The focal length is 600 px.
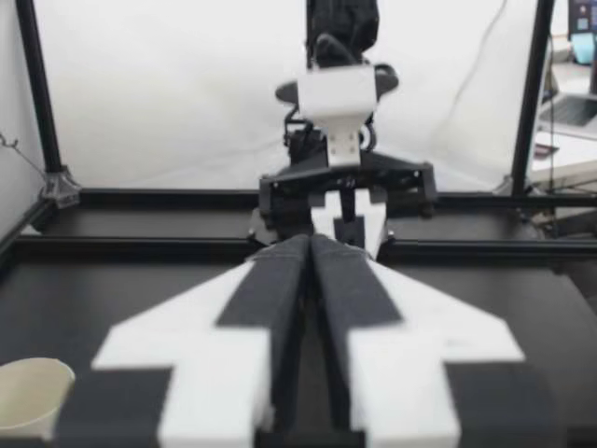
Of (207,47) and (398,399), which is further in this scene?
(207,47)

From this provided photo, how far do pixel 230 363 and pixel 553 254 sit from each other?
2.414 feet

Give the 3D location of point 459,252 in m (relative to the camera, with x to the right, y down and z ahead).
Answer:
(0.174, 0.039, 0.727)

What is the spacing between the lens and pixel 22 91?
81.2 centimetres

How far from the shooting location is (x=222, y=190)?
0.853 metres

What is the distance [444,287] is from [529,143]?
330 mm

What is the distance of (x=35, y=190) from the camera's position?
848mm

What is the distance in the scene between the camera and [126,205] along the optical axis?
0.848 meters

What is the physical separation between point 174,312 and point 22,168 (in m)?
0.838

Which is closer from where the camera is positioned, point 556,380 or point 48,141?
point 556,380

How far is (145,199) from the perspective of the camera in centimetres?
85.2

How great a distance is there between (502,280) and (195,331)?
651 millimetres

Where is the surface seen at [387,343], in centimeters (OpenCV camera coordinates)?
(0.8, 1.3, 6.4)

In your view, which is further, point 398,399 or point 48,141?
point 48,141

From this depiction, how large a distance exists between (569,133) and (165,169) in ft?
2.435

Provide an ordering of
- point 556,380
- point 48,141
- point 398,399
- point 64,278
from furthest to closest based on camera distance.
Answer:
point 48,141
point 64,278
point 556,380
point 398,399

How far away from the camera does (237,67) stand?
2.727 ft

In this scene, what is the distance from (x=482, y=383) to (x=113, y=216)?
817 mm

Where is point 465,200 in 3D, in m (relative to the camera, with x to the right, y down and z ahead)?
(0.214, -0.030, 0.862)

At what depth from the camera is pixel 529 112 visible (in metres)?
0.853

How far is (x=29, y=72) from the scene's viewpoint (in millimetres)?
821

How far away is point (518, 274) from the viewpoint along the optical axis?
2.257 ft

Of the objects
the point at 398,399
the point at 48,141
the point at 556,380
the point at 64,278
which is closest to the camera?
the point at 398,399
